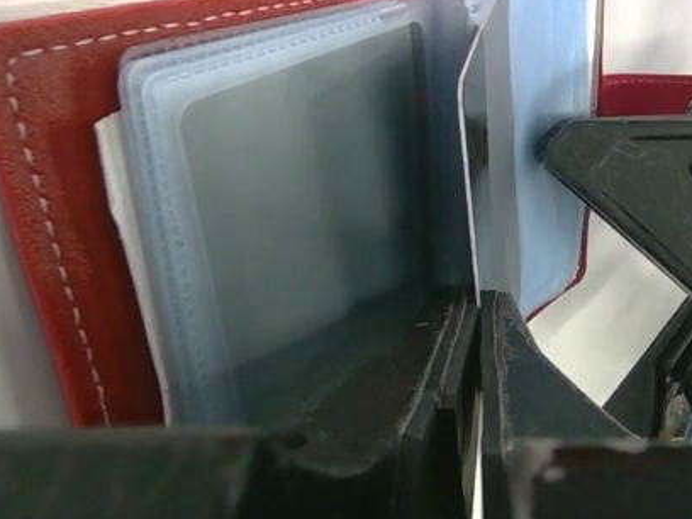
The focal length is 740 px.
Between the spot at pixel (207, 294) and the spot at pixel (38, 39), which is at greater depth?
the spot at pixel (207, 294)
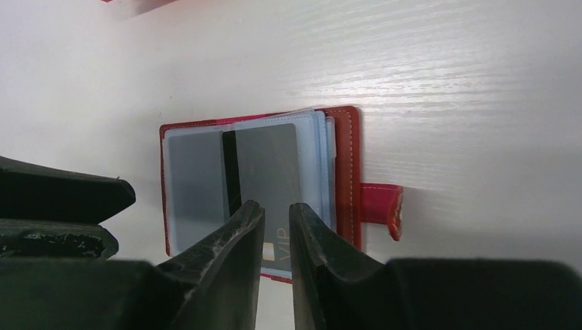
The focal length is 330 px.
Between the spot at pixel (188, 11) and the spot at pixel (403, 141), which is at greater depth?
the spot at pixel (188, 11)
